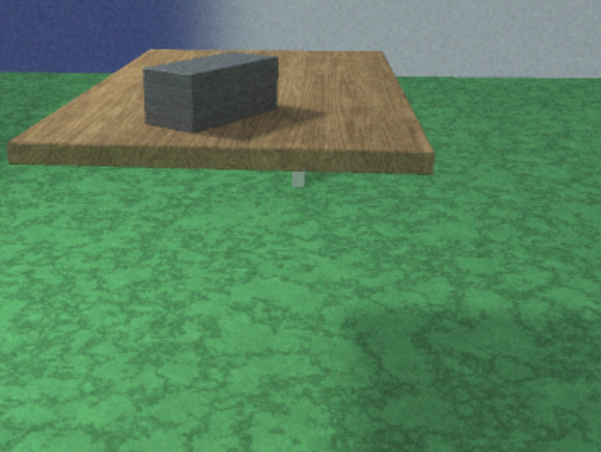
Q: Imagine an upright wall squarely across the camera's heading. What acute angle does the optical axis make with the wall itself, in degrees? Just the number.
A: 69
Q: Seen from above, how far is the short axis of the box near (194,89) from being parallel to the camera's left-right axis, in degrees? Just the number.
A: 34
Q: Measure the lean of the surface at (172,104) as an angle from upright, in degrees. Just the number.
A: 0
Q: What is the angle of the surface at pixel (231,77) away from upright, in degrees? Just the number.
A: 1
